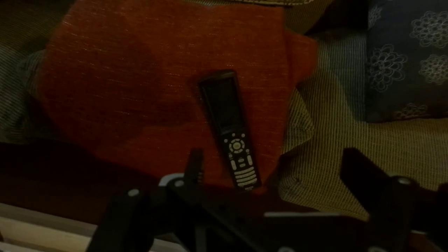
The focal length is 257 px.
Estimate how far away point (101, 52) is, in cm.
45.5
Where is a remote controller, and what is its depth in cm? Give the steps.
Position in the image: (229, 126)
Edge pixels: (215, 134), (247, 127)
Size in the image = √((247 − 215)² + (134 − 127)²) = 33 px
True size ≈ 5.3 cm
Depth = focal length × true size ÷ size in the image = 257 × 5.3 ÷ 33 = 41.3 cm
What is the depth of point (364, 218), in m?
0.50
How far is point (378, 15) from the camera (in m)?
0.54
